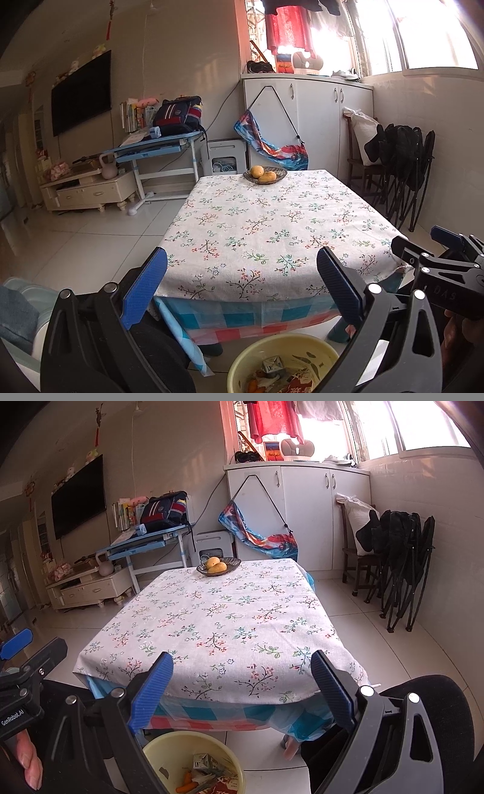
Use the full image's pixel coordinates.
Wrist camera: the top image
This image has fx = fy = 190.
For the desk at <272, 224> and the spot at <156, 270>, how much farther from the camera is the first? Around 0.29 meters.
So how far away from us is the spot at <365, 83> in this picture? Around 1.25 meters.
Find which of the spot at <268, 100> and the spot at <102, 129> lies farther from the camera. The spot at <102, 129>.
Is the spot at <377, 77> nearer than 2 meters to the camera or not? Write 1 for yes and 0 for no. 1
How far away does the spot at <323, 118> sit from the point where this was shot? Around 1.31 meters.
